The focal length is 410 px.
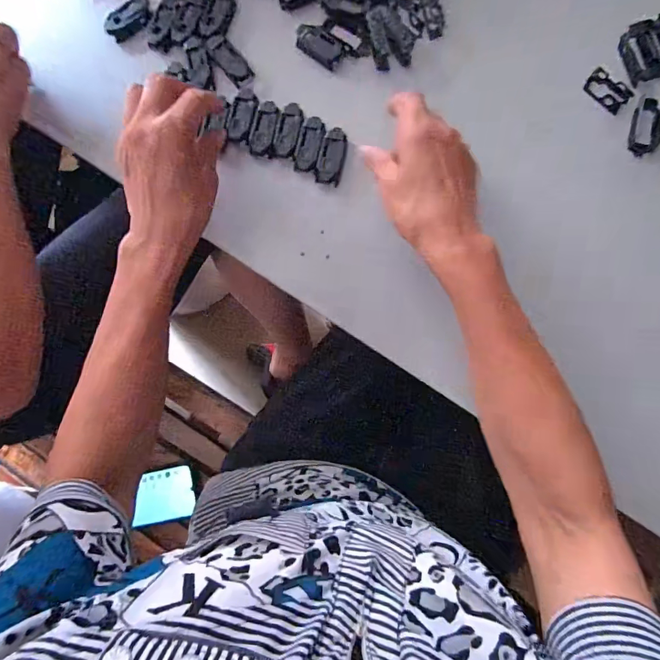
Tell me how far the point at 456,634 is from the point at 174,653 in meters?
0.145

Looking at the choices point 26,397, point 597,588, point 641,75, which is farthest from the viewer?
point 26,397

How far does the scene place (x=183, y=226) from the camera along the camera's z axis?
313 millimetres

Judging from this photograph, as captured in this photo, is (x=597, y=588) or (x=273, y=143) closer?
(x=597, y=588)

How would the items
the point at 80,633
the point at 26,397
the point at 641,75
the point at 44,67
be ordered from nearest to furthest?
the point at 80,633 < the point at 641,75 < the point at 44,67 < the point at 26,397

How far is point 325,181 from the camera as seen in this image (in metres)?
0.381

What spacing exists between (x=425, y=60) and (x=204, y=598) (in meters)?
0.453

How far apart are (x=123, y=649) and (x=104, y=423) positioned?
17.9 centimetres

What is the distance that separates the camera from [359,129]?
37.9 cm

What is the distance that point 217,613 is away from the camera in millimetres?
207

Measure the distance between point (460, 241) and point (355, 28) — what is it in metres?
0.250

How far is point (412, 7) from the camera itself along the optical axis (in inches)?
15.27

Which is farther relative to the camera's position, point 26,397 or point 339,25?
point 26,397

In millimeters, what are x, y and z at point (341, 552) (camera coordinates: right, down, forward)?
(7, 141, 263)

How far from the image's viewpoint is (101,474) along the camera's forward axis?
32.2 centimetres

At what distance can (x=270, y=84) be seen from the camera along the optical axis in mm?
388

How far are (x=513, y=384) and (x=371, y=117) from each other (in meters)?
0.266

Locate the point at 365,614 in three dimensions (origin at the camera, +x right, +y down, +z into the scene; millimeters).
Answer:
(20, 159, 232)

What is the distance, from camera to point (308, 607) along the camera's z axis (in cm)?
22.4

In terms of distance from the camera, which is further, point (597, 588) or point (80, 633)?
point (597, 588)

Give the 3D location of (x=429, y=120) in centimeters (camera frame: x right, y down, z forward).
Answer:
(7.1, -14.9, 29.5)

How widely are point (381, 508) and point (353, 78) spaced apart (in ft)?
1.320

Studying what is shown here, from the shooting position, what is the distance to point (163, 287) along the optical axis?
1.046 feet
